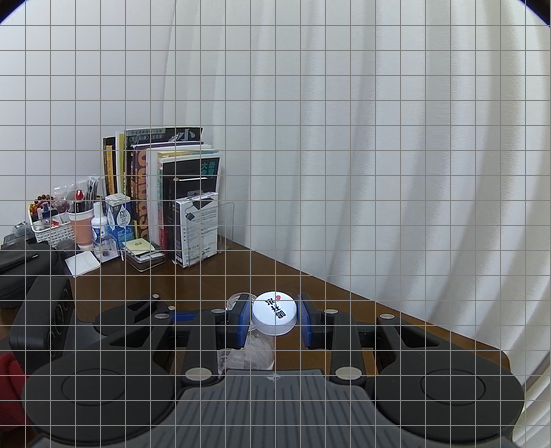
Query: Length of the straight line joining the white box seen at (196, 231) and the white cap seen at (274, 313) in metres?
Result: about 0.447 meters
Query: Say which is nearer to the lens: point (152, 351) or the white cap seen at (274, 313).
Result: point (152, 351)
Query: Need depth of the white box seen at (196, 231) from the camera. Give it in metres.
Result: about 0.533 meters
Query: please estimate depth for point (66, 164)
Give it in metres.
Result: about 0.580 meters
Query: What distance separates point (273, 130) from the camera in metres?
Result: about 0.553 meters
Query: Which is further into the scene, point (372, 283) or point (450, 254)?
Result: point (372, 283)
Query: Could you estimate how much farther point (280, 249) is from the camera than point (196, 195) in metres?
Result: about 0.118 meters
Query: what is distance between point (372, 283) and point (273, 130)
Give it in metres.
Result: about 0.404 meters
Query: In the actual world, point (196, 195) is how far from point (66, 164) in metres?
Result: about 0.495 meters
